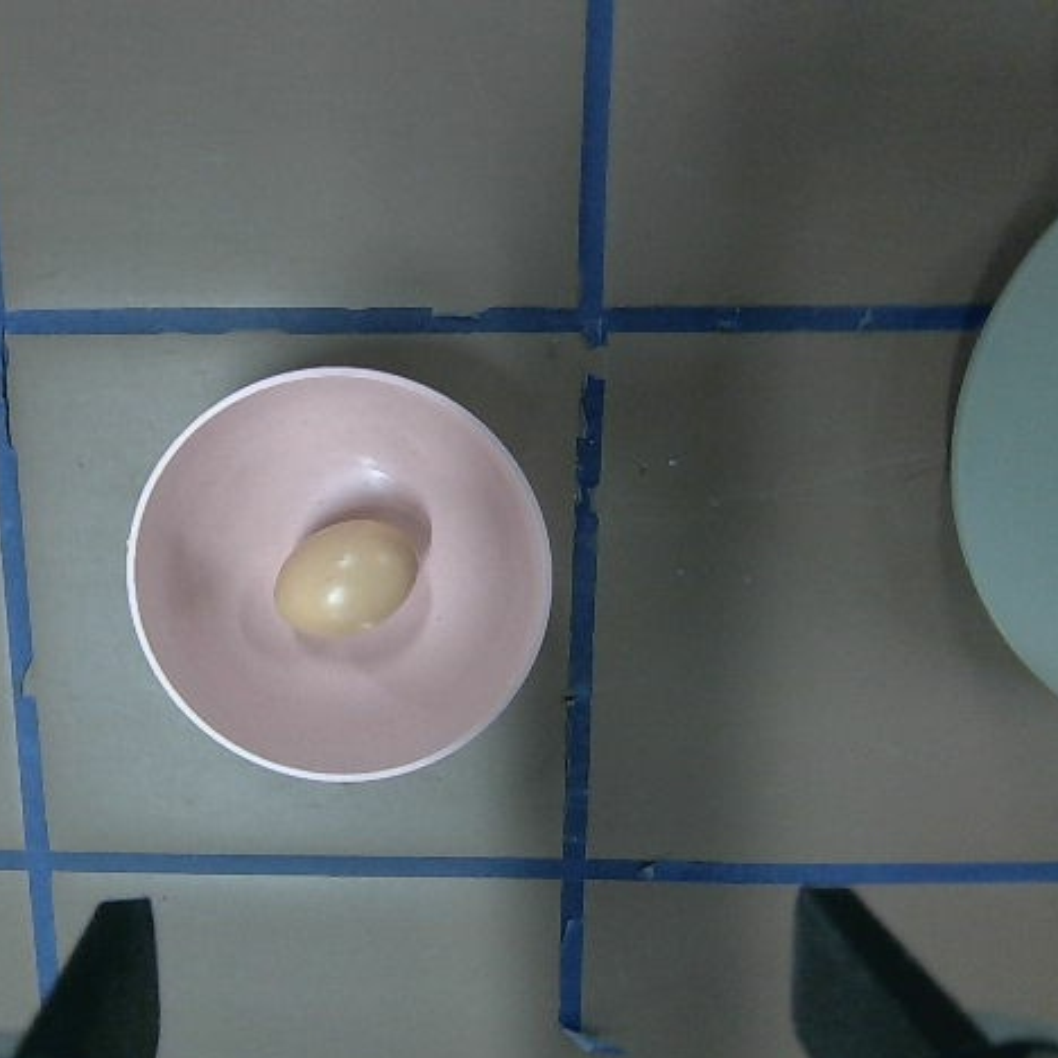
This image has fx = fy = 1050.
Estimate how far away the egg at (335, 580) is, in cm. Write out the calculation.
Physical span ≈ 5.7 cm
Edge pixels: (275, 603), (413, 553)
Span in the image = √((413 − 275)² + (603 − 553)²) = 147 px
Depth = focal length × physical span / span in the image = 1050 × 5.7 / 147 = 40.7 cm
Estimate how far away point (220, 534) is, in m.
0.416
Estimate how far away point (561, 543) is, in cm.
43.1
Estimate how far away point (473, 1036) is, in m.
0.483
